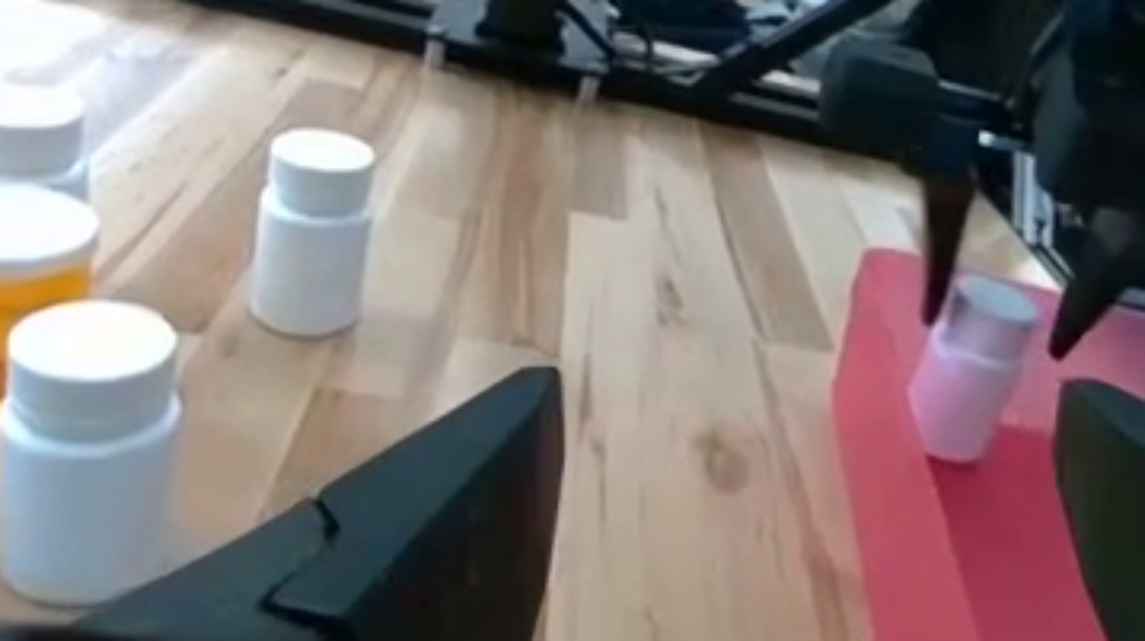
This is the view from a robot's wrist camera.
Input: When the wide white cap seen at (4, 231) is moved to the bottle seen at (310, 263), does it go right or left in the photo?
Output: right
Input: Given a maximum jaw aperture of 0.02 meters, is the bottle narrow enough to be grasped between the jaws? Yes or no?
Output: no
